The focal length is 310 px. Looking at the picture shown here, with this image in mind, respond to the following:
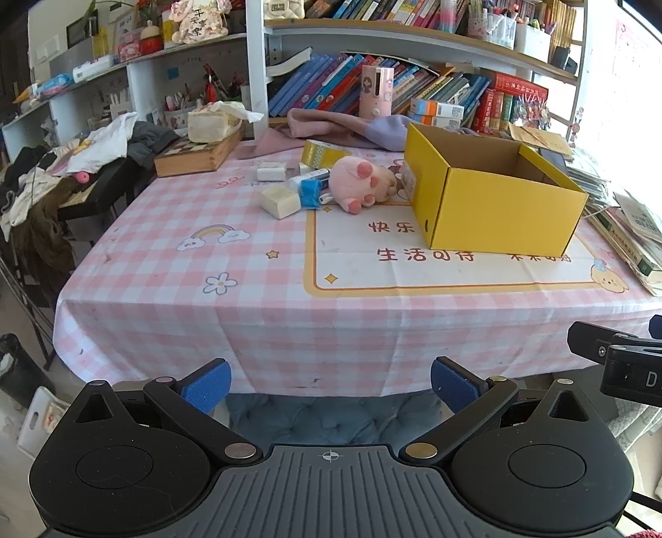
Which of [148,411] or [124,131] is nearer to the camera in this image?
[148,411]

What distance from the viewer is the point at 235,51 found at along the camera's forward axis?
775 mm

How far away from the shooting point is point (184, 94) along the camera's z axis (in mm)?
822

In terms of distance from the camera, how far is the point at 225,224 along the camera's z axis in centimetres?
43.0

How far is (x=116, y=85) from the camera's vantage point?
78.1cm

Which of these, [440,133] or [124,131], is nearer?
[440,133]

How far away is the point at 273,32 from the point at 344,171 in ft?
2.02

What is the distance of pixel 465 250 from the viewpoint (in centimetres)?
39.4

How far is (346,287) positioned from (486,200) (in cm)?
20.3

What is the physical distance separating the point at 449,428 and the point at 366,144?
0.71m

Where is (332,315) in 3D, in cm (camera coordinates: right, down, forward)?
(-0.1, 3.0, 32.0)

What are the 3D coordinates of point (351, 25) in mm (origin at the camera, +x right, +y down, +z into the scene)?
(46, -641, 559)

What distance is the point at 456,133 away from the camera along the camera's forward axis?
0.47m

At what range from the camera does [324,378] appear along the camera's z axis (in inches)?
15.97

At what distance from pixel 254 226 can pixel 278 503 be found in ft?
1.36

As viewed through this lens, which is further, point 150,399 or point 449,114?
point 449,114

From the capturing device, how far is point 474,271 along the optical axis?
0.36 m
